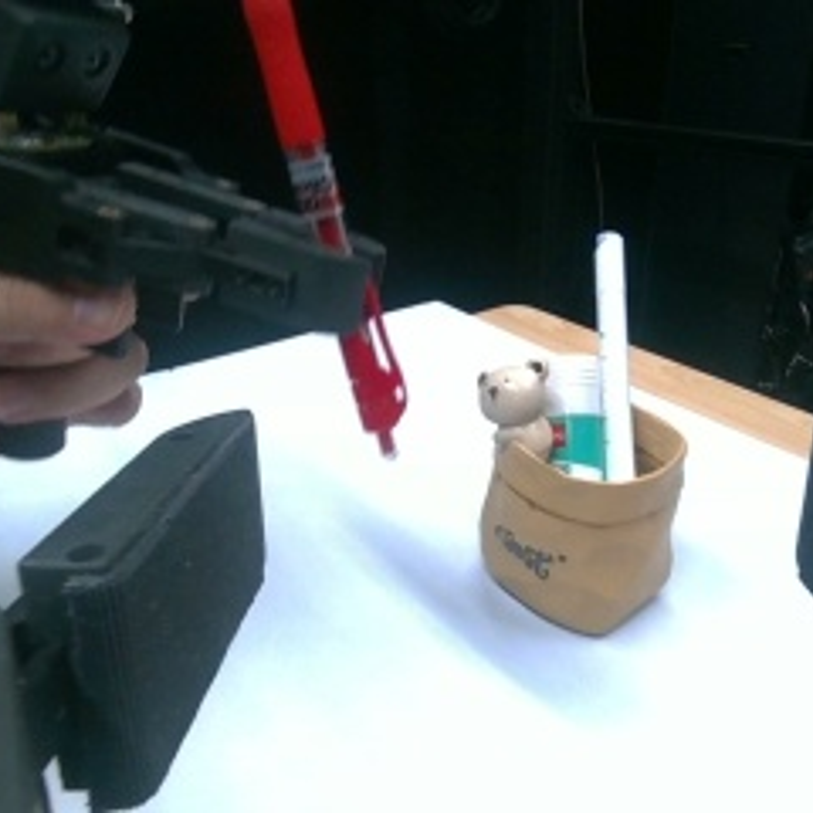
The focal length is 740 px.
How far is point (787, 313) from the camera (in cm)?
179.1
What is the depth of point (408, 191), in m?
1.39
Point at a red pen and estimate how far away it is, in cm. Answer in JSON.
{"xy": [377, 381], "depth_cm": 22.2}
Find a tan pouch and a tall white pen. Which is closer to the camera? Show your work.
Tan pouch: pixel (577, 533), depth ≈ 28.4 cm
Tall white pen: pixel (614, 309), depth ≈ 32.3 cm
Compare the depths: 28.4 < 32.3
Answer: tan pouch
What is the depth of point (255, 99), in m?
1.16
